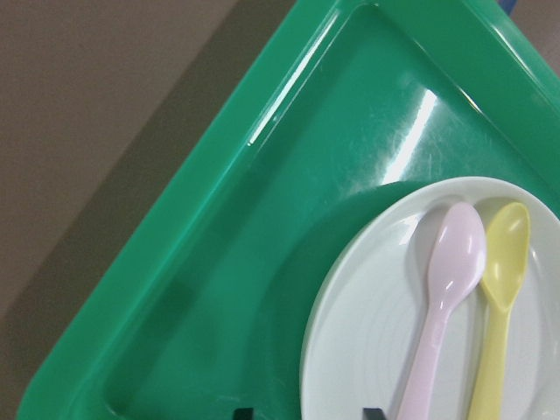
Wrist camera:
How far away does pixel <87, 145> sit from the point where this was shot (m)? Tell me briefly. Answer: Its depth is about 0.159 m.
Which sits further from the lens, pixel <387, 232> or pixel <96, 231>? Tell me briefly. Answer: Pixel <387, 232> is more distant.
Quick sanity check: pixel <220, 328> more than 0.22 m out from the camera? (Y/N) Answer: N.
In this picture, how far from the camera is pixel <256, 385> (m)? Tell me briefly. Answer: Somewhere near 0.184 m.
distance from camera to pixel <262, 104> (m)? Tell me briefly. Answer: Roughly 0.154 m.
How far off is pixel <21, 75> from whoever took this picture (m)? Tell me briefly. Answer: Pixel <21, 75> sits about 0.150 m away.
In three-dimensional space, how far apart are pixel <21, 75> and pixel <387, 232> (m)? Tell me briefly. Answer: Approximately 0.167 m.
